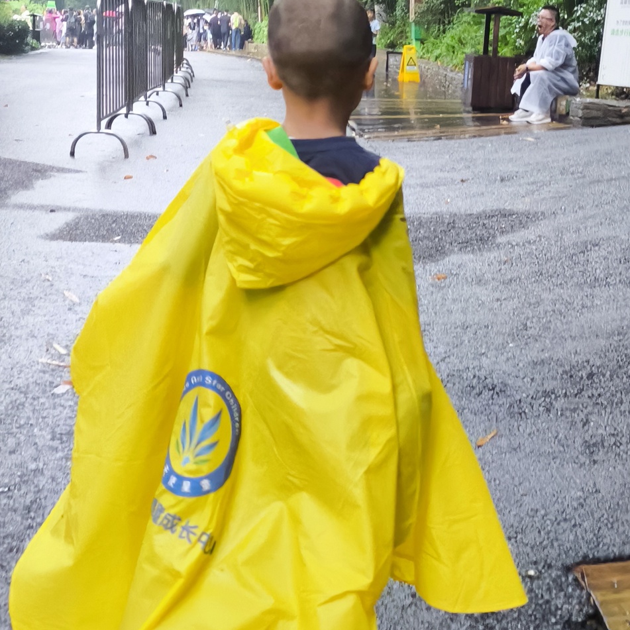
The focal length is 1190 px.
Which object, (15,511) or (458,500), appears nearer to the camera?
(458,500)

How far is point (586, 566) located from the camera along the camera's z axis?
9.19 feet

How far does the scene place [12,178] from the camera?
29.8ft

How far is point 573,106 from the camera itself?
12.7 meters

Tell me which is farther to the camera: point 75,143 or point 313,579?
point 75,143

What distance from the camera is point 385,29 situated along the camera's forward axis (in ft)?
83.9

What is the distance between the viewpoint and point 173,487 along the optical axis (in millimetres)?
1961

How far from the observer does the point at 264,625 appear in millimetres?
1848

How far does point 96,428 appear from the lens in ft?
6.66

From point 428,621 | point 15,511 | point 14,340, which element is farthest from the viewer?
point 14,340

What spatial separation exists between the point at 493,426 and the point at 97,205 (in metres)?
4.80

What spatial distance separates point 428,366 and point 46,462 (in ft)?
6.06

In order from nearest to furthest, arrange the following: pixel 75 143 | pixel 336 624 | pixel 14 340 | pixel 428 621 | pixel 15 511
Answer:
pixel 336 624 → pixel 428 621 → pixel 15 511 → pixel 14 340 → pixel 75 143

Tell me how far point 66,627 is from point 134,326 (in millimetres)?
517

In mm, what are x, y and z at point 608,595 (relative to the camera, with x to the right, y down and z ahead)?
(664, 635, 2639)

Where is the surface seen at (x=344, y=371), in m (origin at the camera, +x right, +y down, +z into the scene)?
(0.05, 0.09, 1.89)

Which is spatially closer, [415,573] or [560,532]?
[415,573]

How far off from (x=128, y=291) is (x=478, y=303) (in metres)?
3.30

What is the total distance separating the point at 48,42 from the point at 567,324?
70.4 metres

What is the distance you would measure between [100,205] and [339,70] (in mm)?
6210

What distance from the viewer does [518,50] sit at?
15.9 metres

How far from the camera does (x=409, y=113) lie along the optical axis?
1458 centimetres

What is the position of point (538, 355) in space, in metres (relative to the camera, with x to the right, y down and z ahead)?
(0.83, 0.15, 4.37)
